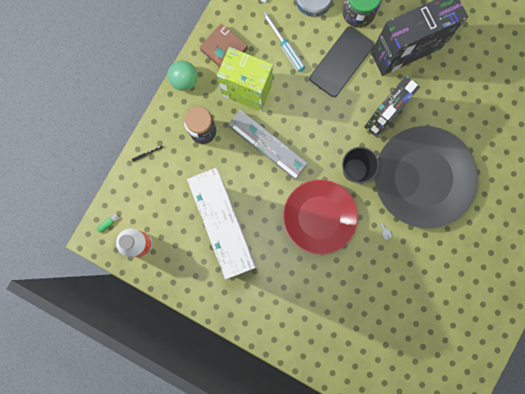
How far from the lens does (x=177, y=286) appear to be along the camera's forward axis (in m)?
1.465

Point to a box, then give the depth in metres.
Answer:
(221,223), 1.168 metres

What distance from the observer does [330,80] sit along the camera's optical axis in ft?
4.935

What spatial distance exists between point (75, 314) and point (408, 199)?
0.746 metres

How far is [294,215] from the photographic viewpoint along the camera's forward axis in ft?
4.829

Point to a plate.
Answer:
(320, 217)

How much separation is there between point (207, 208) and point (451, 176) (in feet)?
2.000

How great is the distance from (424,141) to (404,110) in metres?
0.084

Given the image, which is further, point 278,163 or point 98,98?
point 98,98

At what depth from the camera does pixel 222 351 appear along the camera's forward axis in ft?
6.076

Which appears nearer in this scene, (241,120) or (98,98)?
(241,120)

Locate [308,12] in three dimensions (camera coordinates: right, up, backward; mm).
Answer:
(103, 416, -1504)

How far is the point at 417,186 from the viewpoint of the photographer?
1.484 metres

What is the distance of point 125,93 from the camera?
7.435 feet

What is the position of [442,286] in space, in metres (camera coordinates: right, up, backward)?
(0.396, -0.197, -1.465)

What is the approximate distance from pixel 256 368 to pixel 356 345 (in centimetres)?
51.0

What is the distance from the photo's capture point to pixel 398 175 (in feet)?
4.876

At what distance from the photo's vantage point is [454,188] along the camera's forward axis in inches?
58.31
